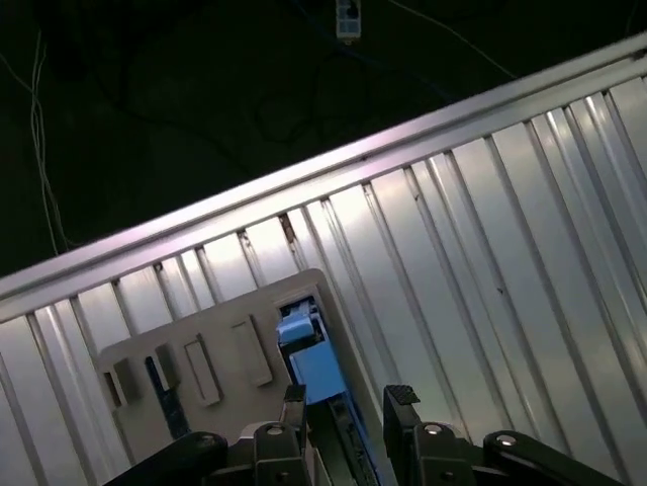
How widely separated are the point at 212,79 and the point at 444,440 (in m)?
1.29

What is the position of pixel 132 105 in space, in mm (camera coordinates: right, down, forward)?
(-573, -434, 1205)

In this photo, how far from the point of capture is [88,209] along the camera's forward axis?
1.20 meters

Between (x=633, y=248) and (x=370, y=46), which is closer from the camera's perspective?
(x=633, y=248)

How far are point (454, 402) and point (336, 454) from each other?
195 mm

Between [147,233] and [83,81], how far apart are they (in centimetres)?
114.0

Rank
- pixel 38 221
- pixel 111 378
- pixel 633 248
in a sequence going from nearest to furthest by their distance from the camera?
pixel 111 378 → pixel 633 248 → pixel 38 221

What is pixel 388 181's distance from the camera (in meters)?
0.36

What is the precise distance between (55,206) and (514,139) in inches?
50.58

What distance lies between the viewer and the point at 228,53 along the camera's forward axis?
1.21 meters

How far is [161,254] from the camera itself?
355mm

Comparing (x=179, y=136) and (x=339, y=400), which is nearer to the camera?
(x=339, y=400)

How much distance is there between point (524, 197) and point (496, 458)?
1.012ft

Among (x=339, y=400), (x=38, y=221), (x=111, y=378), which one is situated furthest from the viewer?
(x=38, y=221)

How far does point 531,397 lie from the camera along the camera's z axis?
1.167ft

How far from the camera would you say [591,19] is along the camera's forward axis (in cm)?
123.0

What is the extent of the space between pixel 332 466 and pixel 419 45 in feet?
4.24

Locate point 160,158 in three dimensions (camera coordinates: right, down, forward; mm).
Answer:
(-487, -272, 1202)

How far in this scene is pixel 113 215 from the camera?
1.20 metres

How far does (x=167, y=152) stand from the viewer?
1202 millimetres

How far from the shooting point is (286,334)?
0.19m

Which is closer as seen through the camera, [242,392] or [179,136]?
[242,392]

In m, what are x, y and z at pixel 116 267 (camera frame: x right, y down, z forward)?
(-0.182, 0.017, 0.354)
